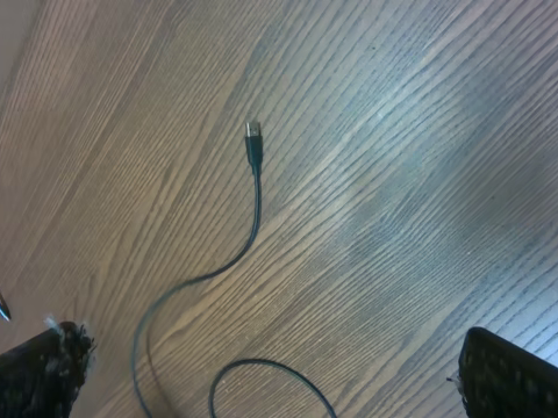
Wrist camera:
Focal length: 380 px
[request] In terms of distance from the camera, does the spot at (230, 91) exceed the spot at (522, 117)? Reply YES or NO.
[reply] YES
[request] does the spot at (135, 36) sit further than 820mm away from the lens
Reply YES or NO.
[reply] NO
[request] Guess how far the spot at (423, 102) is from the lens. Use a full sentence.
[reply] From the lens, the spot at (423, 102) is about 304mm away.
[request] Which of the spot at (508, 228) or the spot at (54, 45) is the shorter distance from the camera? Use a full sentence.
[reply] Weighing the spot at (508, 228) against the spot at (54, 45) for camera distance, the nearer is the spot at (508, 228).
[request] Guess how far the spot at (437, 44) is from the lens. Use a full sentence.
[reply] Along the camera's viewing axis, the spot at (437, 44) is 295mm out.
[request] For the log: distance between the spot at (437, 44) and the spot at (230, 91)? Use a full sentence.
[reply] The distance of the spot at (437, 44) from the spot at (230, 91) is about 186mm.
[request] In three-dimensional space, how far apart are the spot at (135, 36) and the spot at (522, 117)? Use a full sentence.
[reply] The real-world distance between the spot at (135, 36) and the spot at (522, 117) is approximately 374mm.
